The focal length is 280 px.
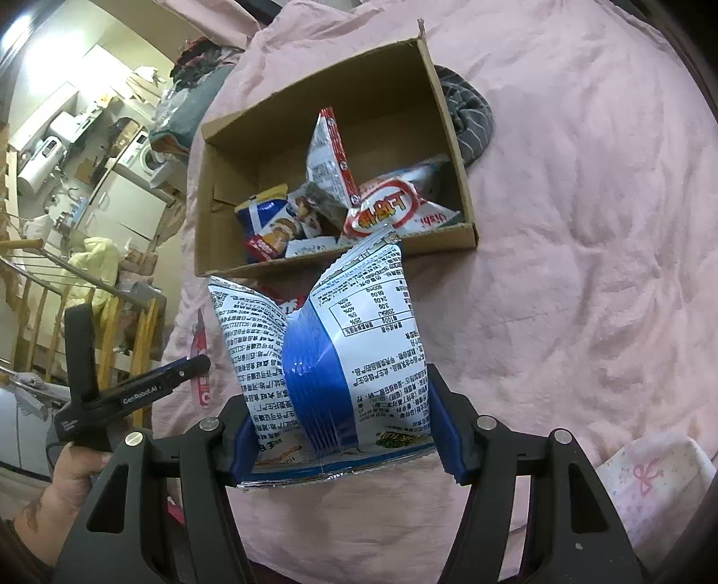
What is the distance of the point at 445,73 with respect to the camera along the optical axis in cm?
25.3

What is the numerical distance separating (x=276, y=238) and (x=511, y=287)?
0.793ft

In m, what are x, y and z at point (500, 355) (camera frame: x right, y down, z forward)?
(0.113, 0.042, 0.180)

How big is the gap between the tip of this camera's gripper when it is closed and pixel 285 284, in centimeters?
20.5

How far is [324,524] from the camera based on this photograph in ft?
0.57

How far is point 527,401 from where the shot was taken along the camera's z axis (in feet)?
0.50

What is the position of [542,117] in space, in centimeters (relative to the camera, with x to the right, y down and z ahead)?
(23.0, -21.3, 21.1)

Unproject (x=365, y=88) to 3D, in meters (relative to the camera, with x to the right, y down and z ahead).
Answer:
(0.018, -0.215, 0.223)

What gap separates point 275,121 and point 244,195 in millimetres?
115

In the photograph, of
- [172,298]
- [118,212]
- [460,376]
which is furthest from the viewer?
[118,212]

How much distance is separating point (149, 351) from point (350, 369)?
1.67m

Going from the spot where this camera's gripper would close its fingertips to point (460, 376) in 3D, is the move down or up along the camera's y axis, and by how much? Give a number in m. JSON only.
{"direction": "down", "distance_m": 0.022}

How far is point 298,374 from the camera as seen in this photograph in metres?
0.08

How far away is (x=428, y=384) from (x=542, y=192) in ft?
0.75

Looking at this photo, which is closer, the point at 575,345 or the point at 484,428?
the point at 484,428

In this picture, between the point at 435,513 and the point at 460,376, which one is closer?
the point at 435,513

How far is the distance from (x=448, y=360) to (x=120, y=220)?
2.75 meters

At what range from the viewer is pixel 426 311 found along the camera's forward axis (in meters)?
0.23

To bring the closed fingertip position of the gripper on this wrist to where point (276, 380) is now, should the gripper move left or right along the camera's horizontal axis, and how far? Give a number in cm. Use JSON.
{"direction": "left", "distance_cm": 2.4}

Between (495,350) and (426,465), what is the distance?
0.331 ft

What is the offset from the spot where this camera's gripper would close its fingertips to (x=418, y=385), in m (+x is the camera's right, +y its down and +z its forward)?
(0.023, -0.007, -0.041)

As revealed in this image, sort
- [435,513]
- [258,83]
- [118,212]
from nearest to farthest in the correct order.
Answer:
1. [435,513]
2. [258,83]
3. [118,212]

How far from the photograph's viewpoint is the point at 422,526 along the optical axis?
139 millimetres

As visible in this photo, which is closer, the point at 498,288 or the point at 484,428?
the point at 484,428

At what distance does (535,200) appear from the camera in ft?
0.67

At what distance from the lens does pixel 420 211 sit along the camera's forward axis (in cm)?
19.7

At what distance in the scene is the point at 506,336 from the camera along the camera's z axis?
183 millimetres
